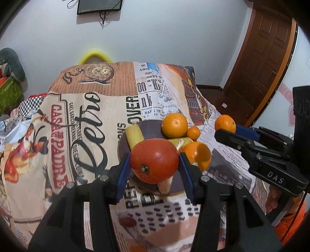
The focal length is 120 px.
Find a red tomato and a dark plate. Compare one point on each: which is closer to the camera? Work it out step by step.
Red tomato: at (154, 161), depth: about 9.9 cm
Dark plate: at (124, 147), depth: about 23.6 cm
Depths: 9.9 < 23.6
Closer: red tomato
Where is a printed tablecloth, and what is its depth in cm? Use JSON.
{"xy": [78, 116], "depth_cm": 28.0}
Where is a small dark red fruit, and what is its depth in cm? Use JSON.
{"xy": [127, 222], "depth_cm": 14.2}
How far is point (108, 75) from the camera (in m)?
0.42
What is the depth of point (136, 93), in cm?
40.0
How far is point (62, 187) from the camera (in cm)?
15.7
